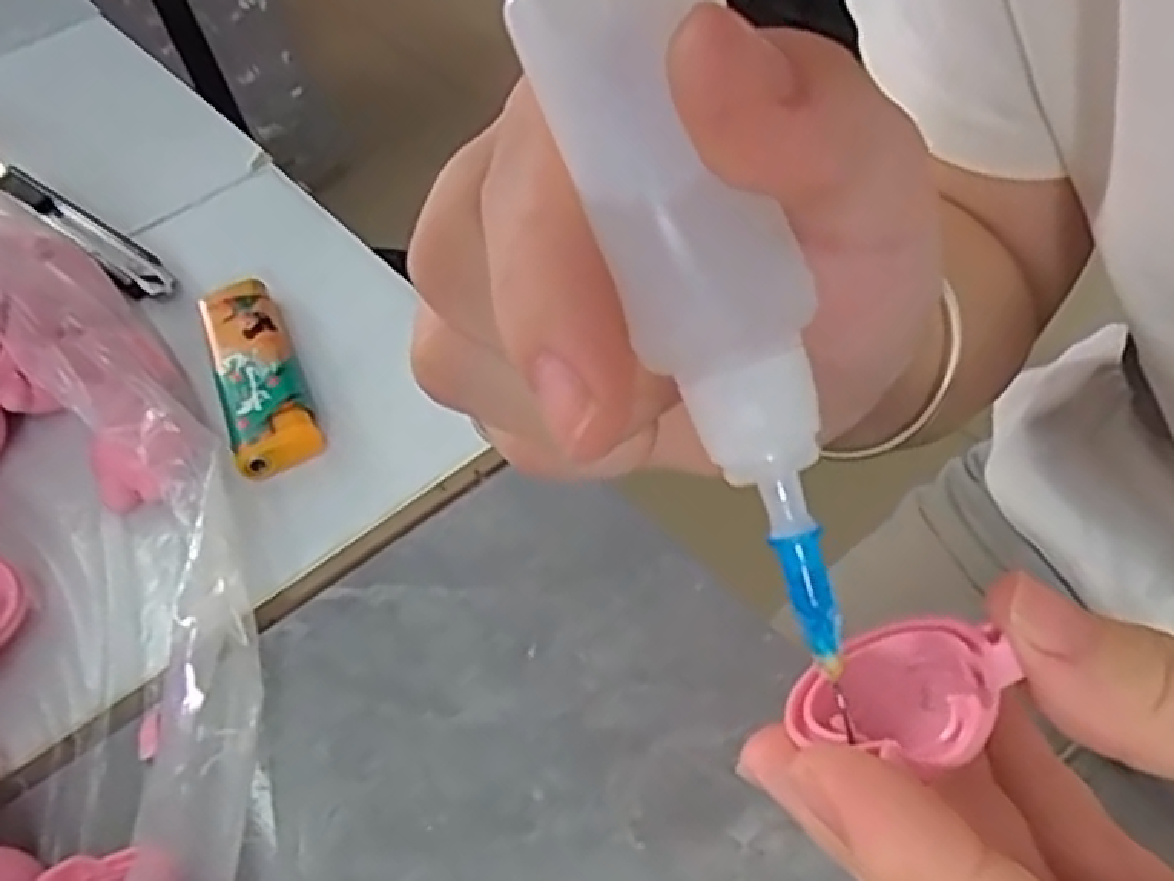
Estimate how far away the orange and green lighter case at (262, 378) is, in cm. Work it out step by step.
Opposite edges: (223, 286), (287, 469)
Physical size: about 5.7 cm
Apparent size = sqrt((287 - 223)^2 + (469 - 286)^2) = 194 px
Focal length: about 1030 px
Depth = focal length * physical size / apparent size = 1030 * 5.7 / 194 = 30.3 cm
